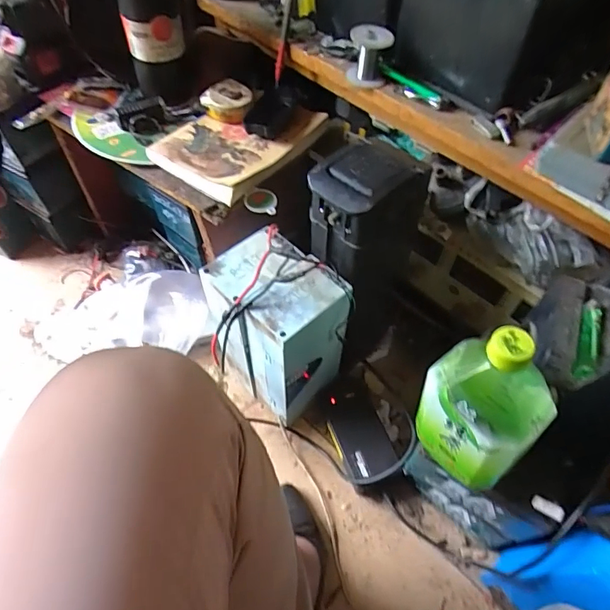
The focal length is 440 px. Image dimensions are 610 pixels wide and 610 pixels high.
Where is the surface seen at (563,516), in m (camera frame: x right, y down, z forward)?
(0.243, 0.199, 0.415)

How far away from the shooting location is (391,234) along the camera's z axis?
1.814 feet

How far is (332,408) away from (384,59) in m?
0.496

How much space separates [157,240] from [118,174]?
0.144 m

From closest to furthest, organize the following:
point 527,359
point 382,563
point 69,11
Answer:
point 527,359, point 382,563, point 69,11

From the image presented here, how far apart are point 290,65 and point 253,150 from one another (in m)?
0.145

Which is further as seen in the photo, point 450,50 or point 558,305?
point 450,50

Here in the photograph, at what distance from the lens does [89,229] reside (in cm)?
85.9

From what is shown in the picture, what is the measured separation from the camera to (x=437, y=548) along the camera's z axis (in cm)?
60.3

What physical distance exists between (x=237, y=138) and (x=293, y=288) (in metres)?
0.246

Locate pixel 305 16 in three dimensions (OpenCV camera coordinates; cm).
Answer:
(0.0, -41.1, 63.0)

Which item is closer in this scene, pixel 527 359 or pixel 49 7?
pixel 527 359

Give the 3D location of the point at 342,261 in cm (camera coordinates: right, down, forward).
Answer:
(4.6, -5.3, 53.7)

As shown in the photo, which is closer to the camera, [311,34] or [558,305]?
[558,305]

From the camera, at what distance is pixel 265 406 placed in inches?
27.35

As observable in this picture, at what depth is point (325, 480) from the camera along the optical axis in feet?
2.139

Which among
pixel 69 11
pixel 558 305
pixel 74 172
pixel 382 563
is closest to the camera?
pixel 558 305

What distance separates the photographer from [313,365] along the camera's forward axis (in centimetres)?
60.3

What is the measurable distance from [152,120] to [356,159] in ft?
1.113

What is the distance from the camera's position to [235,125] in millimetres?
632

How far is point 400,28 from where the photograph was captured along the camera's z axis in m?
0.539

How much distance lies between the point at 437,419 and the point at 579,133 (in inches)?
12.57

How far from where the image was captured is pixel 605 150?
0.405 meters
